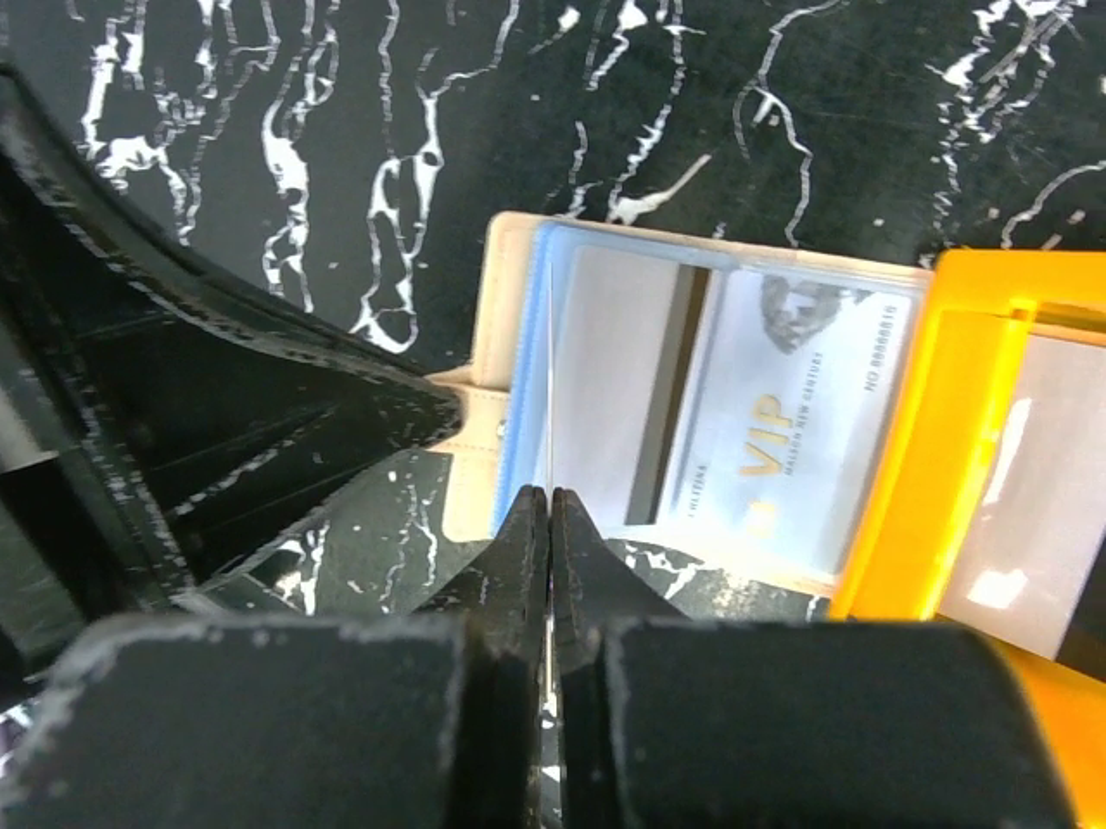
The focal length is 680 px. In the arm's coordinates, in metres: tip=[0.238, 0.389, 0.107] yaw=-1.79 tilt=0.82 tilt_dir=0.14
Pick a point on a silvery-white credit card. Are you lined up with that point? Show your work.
Silvery-white credit card: pixel (792, 372)
Spot straight below the gripper: (636, 456)
Gap right in the picture ≈ 0.047 m
Gap up in the picture ≈ 0.027 m
Picture right, in the arm's axes = (cos(yaw), sin(yaw)) = (cos(-1.79), sin(-1.79)) = (-0.217, -0.976)
Picture up, in the arm's axes = (-sin(yaw), cos(yaw)) = (0.976, -0.217)
Move = gap right · picture right + gap up · picture up = 0.047 · (-0.217, -0.976) + 0.027 · (0.976, -0.217) = (0.016, -0.052) m
New position = tip + move = (0.238, 0.389) + (0.016, -0.052) = (0.254, 0.337) m
Distance to move = √(0.016² + (-0.052)²) = 0.054 m
Lined up (within 0.02 m)? 0.054 ≥ 0.02, so no
